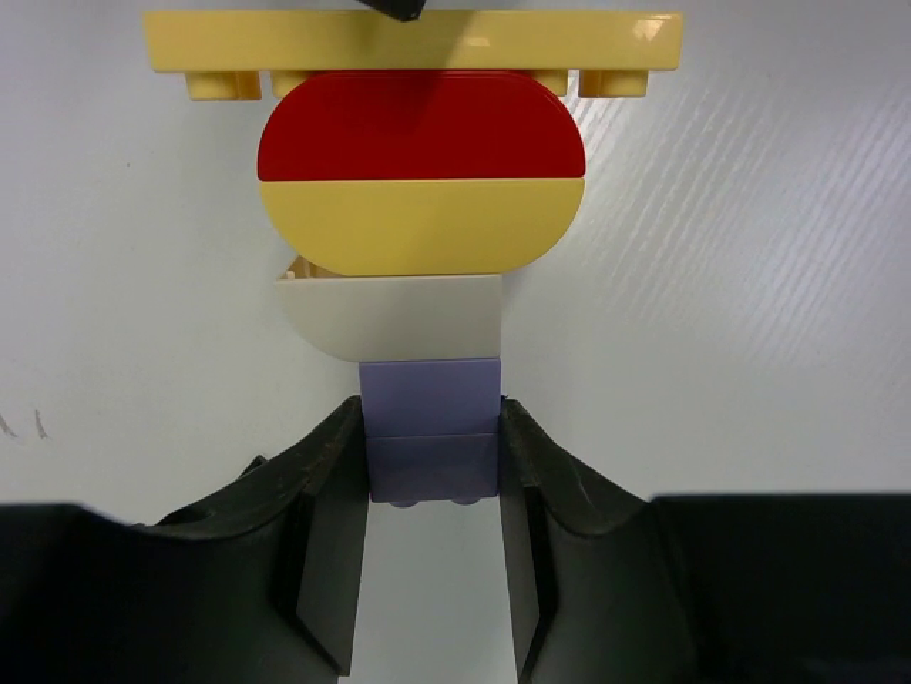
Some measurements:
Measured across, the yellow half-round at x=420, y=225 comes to 19 millimeters.
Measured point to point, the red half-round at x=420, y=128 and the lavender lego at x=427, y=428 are 66 millimeters apart.
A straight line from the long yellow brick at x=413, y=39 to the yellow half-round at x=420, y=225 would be 33 millimeters long.
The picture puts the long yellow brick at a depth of 98 millimeters.
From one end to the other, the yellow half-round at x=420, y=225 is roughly 58 millimeters.
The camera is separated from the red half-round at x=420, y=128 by 103 millimeters.
